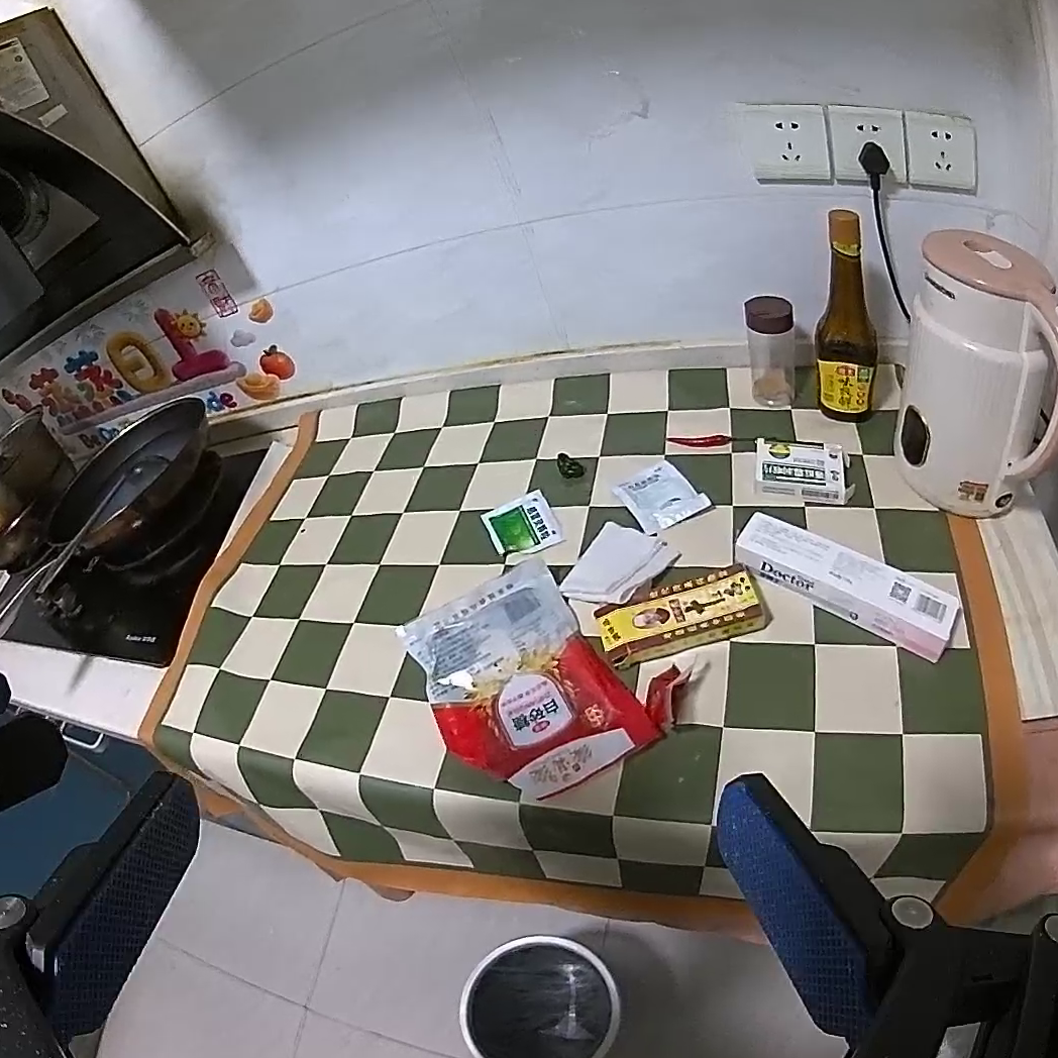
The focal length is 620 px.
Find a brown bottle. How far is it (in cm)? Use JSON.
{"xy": [846, 340], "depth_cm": 50.3}
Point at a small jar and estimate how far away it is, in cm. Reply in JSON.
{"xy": [767, 317], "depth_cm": 54.4}
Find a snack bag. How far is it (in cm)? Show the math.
Pixel: (526, 705)
Endpoints: (441, 732), (592, 649)
Size in pixels = √((592 - 441)² + (732 - 649)²) = 172 px
Real size ≈ 14.5 cm
Depth = focal length × real size / size in pixels = 620 × 14.5 / 172 = 52.3 cm
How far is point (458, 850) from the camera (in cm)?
55.3
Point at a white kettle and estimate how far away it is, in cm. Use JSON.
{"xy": [980, 449], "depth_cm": 38.5}
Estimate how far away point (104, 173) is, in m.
0.488
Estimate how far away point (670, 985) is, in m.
0.935
